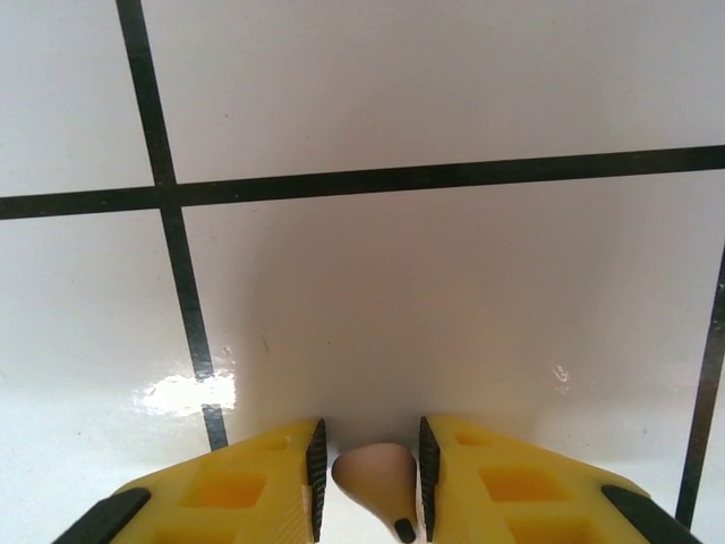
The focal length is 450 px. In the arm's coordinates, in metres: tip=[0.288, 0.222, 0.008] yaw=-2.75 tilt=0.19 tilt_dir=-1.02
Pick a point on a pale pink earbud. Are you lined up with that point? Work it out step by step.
Pale pink earbud: pixel (376, 485)
Spot straight below the gripper: (372, 441)
Gap right in the image ≈ 0.001 m
Gap up in the image ≈ -0.006 m
Image right, in the arm's axes = (cos(yaw), sin(yaw)) = (cos(-2.75), sin(-2.75)) = (-0.924, -0.382)
Image up, in the arm's axes = (-sin(yaw), cos(yaw)) = (0.382, -0.924)
Move = gap right * image right + gap up * image up = 0.001 * (-0.924, -0.382) + (-0.006) * (0.382, -0.924) = (-0.003, 0.005) m
Goal = tip + move = (0.288, 0.222) + (-0.003, 0.005) = (0.285, 0.227) m
Length of the move = sqrt((-0.003)^2 + 0.005^2) = 0.006 m
Lined up (within 0.02 m)? 0.006 < 0.02, so yes
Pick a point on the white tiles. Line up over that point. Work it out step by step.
White tiles: pixel (452, 283)
Spot straight below the gripper: (372, 441)
Gap right in the image ≈ 0.015 m
Gap up in the image ≈ 0.034 m
Image right, in the arm's axes = (cos(yaw), sin(yaw)) = (cos(-2.75), sin(-2.75)) = (-0.924, -0.382)
Image up, in the arm's axes = (-sin(yaw), cos(yaw)) = (0.382, -0.924)
Move = gap right * image right + gap up * image up = 0.015 * (-0.924, -0.382) + 0.034 * (0.382, -0.924) = (-0.001, -0.037) m
Goal = tip + move = (0.288, 0.222) + (-0.001, -0.037) = (0.287, 0.185) m
Length of the move = sqrt((-0.001)^2 + (-0.037)^2) = 0.037 m
Lined up before moving (within 0.02 m)? 0.037 >= 0.02, so no
